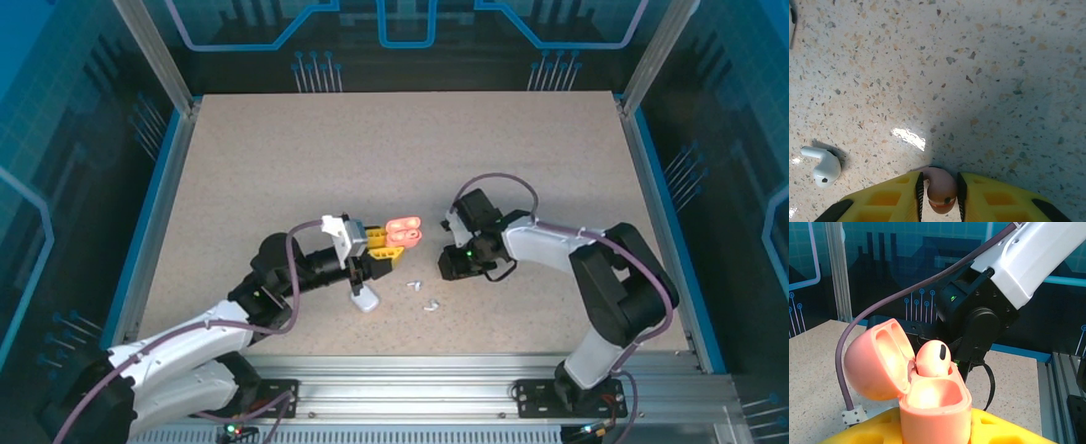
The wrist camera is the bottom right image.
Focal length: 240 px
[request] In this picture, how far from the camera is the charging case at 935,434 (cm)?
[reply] 5.9 centimeters.
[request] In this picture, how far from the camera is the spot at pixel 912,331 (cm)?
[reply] 23.9 centimeters.
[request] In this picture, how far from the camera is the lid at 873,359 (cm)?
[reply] 5.7 centimeters.
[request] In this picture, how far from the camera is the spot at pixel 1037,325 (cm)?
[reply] 68.3 centimeters.
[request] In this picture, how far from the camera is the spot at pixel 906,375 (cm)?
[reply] 7.0 centimeters.
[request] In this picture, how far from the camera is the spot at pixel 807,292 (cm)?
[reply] 73.5 centimeters.
